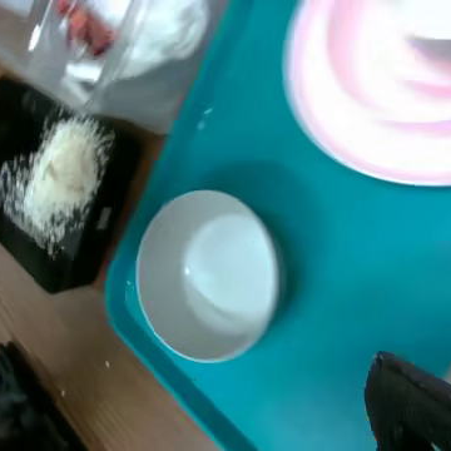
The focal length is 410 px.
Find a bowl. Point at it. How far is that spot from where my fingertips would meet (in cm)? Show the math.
Where the fingertips would meet: pixel (170, 373), depth ~ 9.5 cm
Bowl: pixel (208, 268), depth ~ 33.3 cm
Forward = object depth - fingertip depth = 33.3 - 9.5 = 23.8 cm
Right of the fingertips ~ 3.1 cm
Down from the fingertips ~ 0.2 cm
Distance = sqrt(forward**2 + right**2 + down**2) = sqrt(23.8**2 + 3.1**2 + 0.2**2) = 24.0 cm
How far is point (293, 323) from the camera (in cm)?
28.9
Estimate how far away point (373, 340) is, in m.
0.25
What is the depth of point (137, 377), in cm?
38.1
